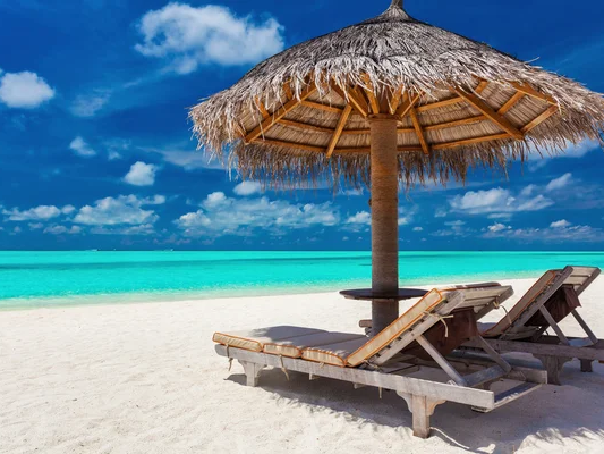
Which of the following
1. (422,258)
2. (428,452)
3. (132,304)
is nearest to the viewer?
(428,452)

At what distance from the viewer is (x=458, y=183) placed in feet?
18.1

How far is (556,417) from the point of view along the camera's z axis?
2.87 meters

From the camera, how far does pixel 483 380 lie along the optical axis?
271cm

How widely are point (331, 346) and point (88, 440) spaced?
1.44m

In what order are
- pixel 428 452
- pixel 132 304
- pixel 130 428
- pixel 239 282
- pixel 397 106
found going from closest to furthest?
pixel 428 452 < pixel 130 428 < pixel 397 106 < pixel 132 304 < pixel 239 282

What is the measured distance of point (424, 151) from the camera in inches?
207

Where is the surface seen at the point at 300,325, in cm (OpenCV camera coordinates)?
(-1, 128, 673)

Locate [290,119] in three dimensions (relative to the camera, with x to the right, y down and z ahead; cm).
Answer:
(-11, -101, 486)

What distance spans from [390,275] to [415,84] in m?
1.48

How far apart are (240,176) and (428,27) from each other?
7.70 ft

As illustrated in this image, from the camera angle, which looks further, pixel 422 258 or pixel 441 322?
pixel 422 258

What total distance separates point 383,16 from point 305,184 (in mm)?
2051

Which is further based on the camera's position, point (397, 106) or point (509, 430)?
point (397, 106)

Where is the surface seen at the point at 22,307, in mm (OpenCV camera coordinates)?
(-5696, 1627, 10671)

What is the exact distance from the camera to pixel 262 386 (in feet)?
11.8

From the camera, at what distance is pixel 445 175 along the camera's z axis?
5.47m

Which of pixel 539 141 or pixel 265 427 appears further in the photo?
pixel 539 141

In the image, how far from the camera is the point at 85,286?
16554 mm

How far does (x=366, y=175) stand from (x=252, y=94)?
2.51 metres

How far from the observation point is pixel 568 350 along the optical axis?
10.9ft

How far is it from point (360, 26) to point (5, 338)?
16.4ft

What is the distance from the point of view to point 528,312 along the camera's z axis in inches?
136
